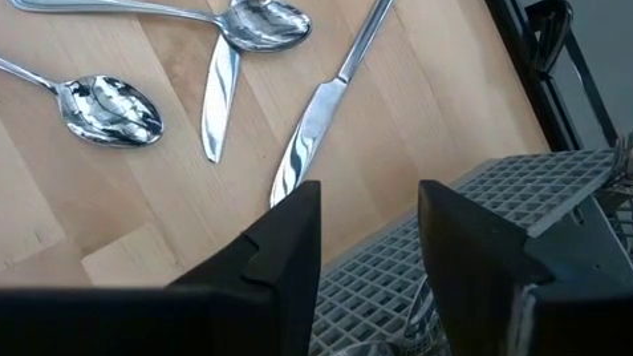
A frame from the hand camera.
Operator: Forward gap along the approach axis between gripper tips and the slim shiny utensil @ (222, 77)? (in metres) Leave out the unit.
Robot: 0.191
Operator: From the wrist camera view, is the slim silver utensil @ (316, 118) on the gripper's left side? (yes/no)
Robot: yes
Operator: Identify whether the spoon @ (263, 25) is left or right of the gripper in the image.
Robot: left
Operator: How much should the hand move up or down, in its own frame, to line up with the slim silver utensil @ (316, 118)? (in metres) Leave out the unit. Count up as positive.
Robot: -0.049
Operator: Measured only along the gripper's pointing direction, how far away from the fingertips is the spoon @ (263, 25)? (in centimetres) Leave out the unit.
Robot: 19.6
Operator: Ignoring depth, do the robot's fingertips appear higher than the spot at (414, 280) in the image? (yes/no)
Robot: yes
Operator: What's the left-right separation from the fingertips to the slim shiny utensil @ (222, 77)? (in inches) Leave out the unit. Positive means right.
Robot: -3.3
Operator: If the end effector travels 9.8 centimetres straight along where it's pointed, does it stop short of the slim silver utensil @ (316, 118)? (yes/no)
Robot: yes
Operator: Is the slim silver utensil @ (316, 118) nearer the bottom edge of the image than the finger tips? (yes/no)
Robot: no
